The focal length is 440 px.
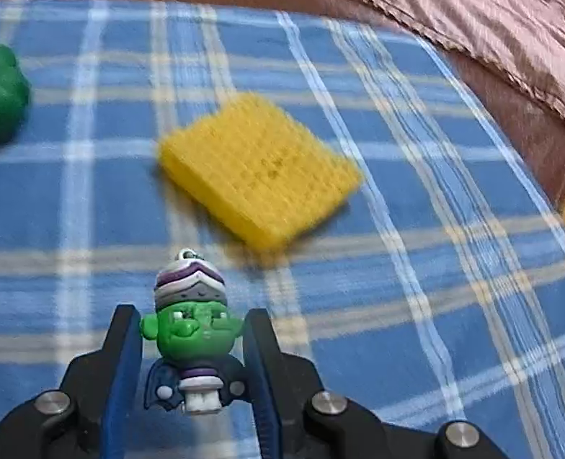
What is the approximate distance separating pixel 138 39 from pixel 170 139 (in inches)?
4.82

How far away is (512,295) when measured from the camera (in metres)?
0.227

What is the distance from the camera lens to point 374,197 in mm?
240

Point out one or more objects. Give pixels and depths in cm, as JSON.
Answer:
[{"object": "small green-faced figurine", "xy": [184, 342], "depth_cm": 10.8}, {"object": "yellow gridded block", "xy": [260, 169], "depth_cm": 21.0}]

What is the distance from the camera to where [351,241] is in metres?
0.216

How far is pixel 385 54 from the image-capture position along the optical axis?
355 mm

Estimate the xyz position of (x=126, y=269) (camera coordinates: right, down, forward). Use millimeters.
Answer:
(-63, 17, 173)

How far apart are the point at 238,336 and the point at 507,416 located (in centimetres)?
15.2

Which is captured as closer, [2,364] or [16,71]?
[2,364]

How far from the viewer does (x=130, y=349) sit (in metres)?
0.098

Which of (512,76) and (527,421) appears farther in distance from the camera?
(512,76)

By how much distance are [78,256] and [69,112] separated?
3.74 inches

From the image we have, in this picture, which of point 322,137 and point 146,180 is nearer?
point 146,180

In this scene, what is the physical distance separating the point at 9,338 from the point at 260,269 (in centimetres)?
10.8

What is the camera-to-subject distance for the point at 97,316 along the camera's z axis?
0.516ft

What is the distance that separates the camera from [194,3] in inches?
34.01

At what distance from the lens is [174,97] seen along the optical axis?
24.6cm

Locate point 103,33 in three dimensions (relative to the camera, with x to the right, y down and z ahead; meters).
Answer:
(-0.121, -0.137, 0.268)
